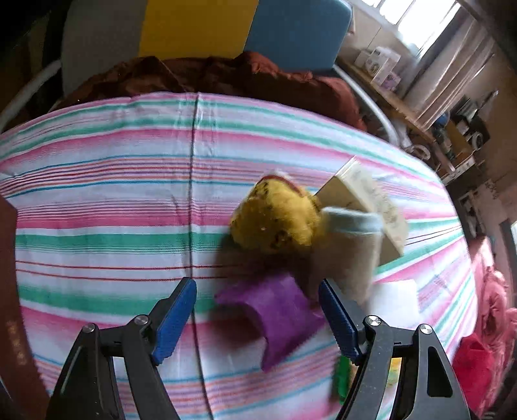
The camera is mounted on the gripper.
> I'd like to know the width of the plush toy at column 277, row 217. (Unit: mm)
About 51 millimeters
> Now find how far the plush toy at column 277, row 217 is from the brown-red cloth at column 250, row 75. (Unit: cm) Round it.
About 44 centimeters
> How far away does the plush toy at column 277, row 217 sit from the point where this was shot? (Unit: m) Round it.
About 0.12 meters
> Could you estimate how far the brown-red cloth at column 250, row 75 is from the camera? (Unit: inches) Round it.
About 15 inches
